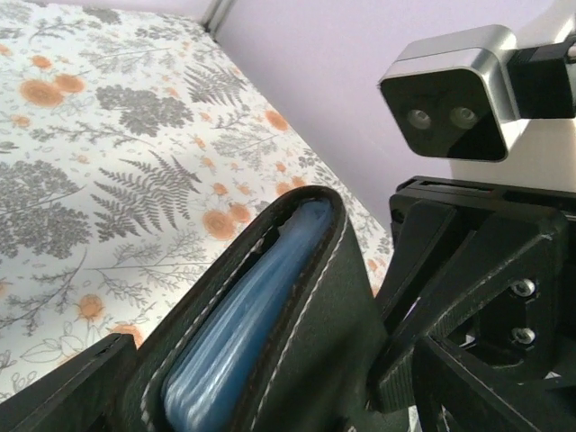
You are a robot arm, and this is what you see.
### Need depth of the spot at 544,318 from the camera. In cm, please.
Close to 14.4 centimetres.

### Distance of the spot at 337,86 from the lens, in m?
About 0.708 metres from the camera.

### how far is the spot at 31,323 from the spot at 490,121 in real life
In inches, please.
Straight line: 12.4 inches.

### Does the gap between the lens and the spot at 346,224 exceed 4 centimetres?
Yes.

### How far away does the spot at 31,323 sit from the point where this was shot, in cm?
Looks like 27.6 centimetres.

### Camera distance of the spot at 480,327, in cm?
The depth is 15.7 centimetres.

